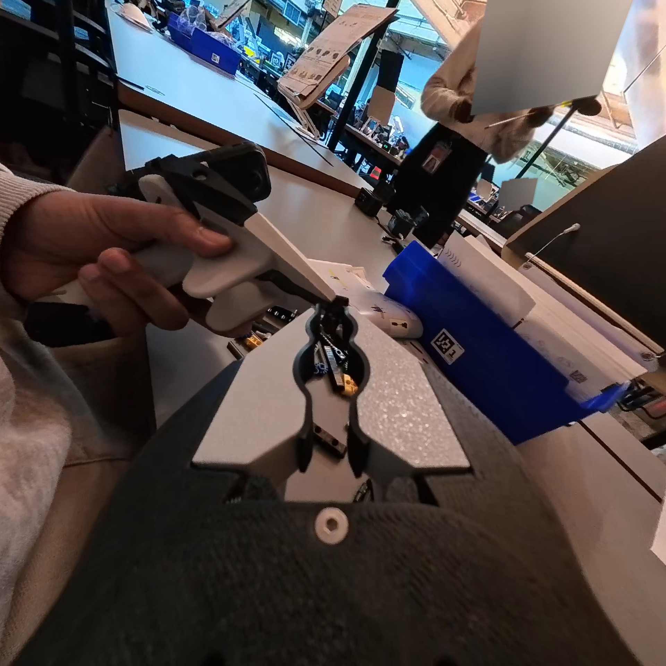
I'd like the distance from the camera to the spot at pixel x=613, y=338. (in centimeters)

36.4

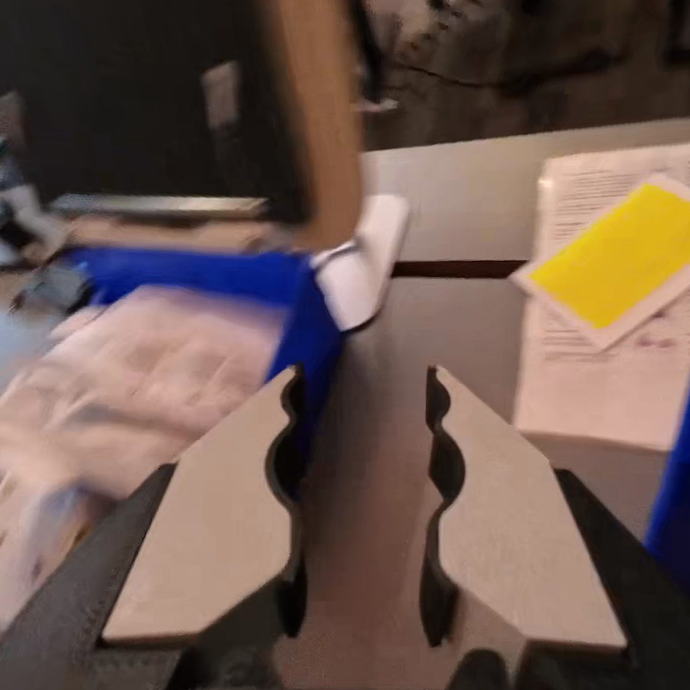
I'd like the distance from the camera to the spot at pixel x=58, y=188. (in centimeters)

41.2

